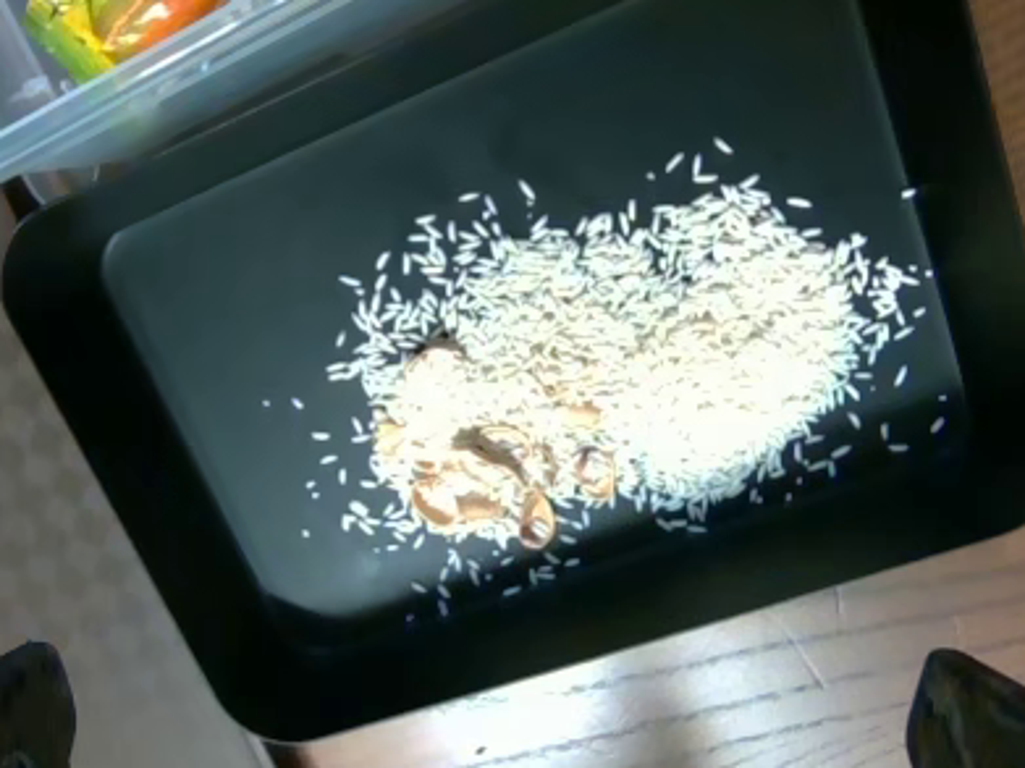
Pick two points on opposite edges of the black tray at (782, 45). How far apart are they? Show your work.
Physical span ≈ 27.2 cm
Edges: (85, 451), (1007, 177)
Span in the image = sqrt((1007 - 85)^2 + (451 - 177)^2) = 962 px
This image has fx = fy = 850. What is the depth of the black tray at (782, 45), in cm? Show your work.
Depth = focal length * physical span / span in the image = 850 * 27.2 / 962 = 24.0 cm
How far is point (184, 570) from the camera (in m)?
0.286
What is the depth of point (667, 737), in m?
0.316
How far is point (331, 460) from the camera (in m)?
0.293
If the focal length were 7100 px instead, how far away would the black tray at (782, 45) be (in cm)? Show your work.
Depth = focal length * physical span / span in the image = 7100 * 27.2 / 962 = 200.7 cm
